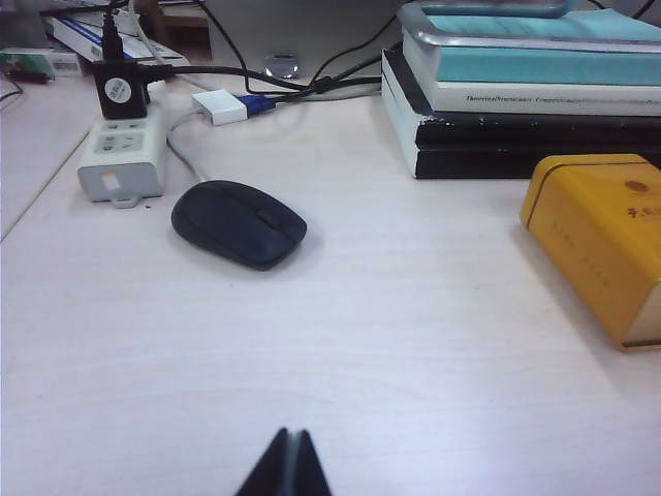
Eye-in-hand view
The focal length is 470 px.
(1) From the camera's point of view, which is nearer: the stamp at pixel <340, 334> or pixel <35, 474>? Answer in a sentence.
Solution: I don't see any stamp in this image.
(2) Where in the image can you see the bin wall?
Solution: I can't see the bin wall here.
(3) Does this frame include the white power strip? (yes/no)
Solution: Yes.
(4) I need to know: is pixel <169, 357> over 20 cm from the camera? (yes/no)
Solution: Yes.
